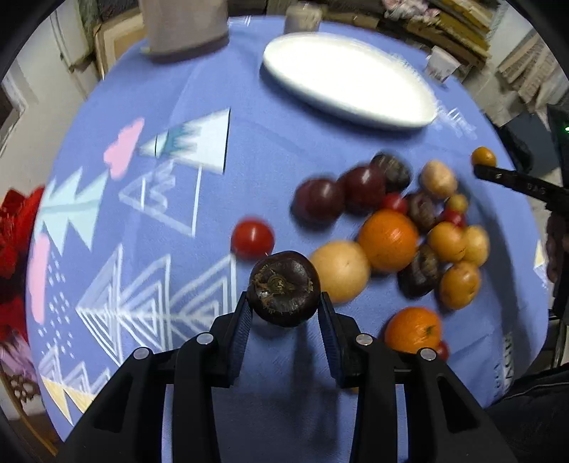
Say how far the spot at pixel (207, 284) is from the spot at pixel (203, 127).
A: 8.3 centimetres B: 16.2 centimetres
B
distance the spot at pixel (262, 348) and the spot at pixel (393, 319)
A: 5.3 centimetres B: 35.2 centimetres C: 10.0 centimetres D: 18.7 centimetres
C
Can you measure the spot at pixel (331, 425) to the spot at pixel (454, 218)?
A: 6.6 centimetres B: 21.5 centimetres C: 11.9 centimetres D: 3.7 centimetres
B
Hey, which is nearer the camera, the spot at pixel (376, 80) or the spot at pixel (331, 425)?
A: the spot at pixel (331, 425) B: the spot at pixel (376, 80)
A
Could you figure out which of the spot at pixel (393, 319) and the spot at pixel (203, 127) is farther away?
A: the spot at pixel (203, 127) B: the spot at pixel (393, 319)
A
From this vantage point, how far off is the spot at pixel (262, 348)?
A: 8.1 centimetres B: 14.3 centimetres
B
